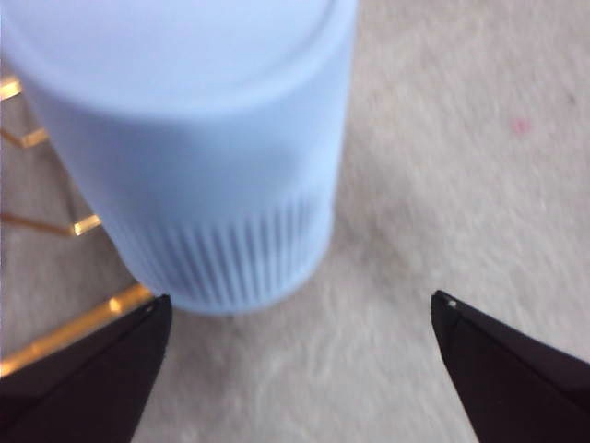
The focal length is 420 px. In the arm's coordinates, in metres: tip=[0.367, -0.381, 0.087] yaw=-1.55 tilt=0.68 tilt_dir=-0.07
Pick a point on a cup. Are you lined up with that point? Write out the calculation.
Cup: at (194, 138)
Spot straight below the gripper: (291, 325)
Error right in the picture ≈ -0.028 m
Error up in the picture ≈ 0.033 m
Picture right, in the arm's axes = (cos(yaw), sin(yaw)) = (cos(-1.55), sin(-1.55)) = (0.021, -1.000)
Picture up, in the arm's axes = (-sin(yaw), cos(yaw)) = (1.000, 0.021)
Move = error right × picture right + error up × picture up = -0.028 × (0.021, -1.000) + 0.033 × (1.000, 0.021) = (0.032, 0.029) m
New position = tip + move = (0.367, -0.381) + (0.032, 0.029) = (0.399, -0.352) m
Distance to move = √(0.032² + 0.029²) = 0.043 m
Lined up (within 0.02 m)? 0.043 ≥ 0.02, so no
